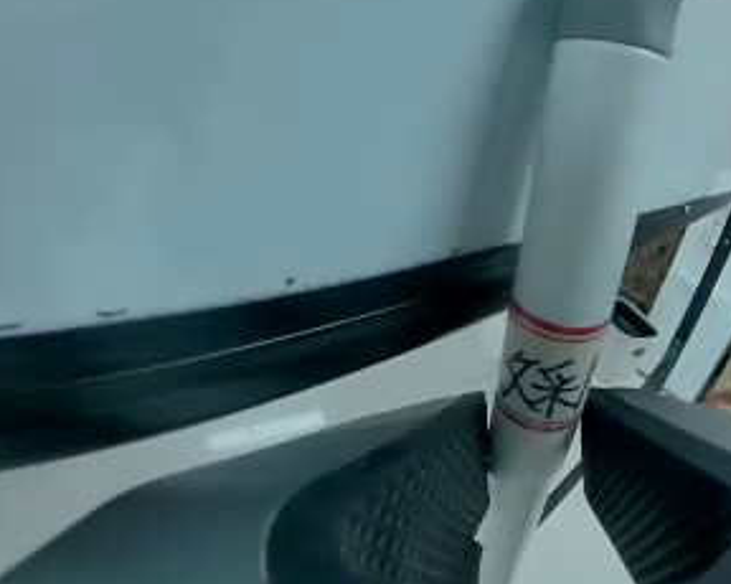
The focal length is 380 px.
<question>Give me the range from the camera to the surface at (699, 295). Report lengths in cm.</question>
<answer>67</answer>
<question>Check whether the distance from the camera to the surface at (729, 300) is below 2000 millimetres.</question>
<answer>yes</answer>
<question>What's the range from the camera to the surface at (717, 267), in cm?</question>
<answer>62</answer>
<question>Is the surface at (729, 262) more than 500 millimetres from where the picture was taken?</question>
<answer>yes</answer>
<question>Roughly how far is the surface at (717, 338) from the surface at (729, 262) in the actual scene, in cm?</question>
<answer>26</answer>
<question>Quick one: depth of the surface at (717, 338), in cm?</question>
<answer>90</answer>
